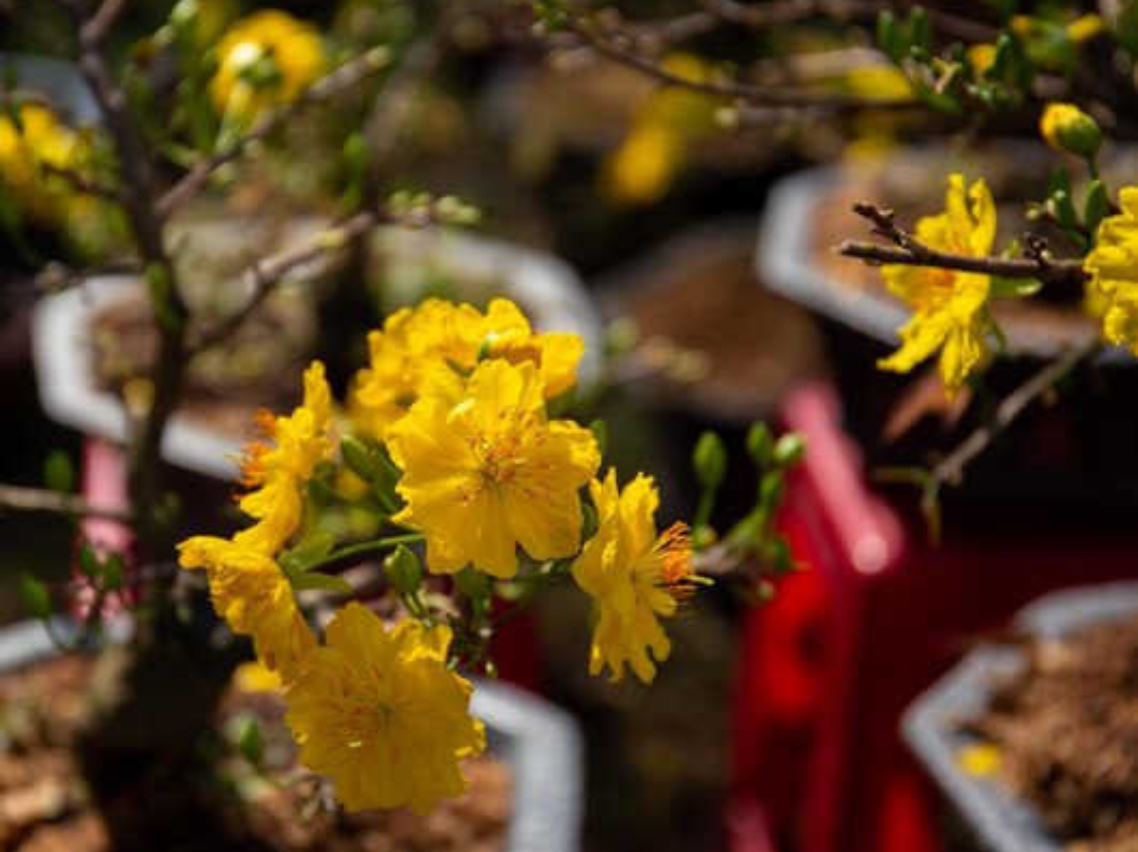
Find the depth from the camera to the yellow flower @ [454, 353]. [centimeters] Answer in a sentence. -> The depth of the yellow flower @ [454, 353] is 59.1 centimetres.
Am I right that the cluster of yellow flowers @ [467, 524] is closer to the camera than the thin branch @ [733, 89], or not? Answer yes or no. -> Yes
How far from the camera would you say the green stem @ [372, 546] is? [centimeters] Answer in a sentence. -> The green stem @ [372, 546] sits 56.1 centimetres from the camera.
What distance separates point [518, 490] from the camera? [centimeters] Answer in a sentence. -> Point [518, 490] sits 53.4 centimetres from the camera.
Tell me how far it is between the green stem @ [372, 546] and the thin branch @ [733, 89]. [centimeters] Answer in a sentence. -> From the green stem @ [372, 546] to the thin branch @ [733, 89] it is 18.7 centimetres.
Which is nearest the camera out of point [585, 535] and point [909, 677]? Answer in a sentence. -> The nearer to the camera, of point [585, 535] and point [909, 677], is point [585, 535].
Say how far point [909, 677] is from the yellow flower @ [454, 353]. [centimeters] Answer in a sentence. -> Measured point to point, point [909, 677] and the yellow flower @ [454, 353] are 40.6 centimetres apart.
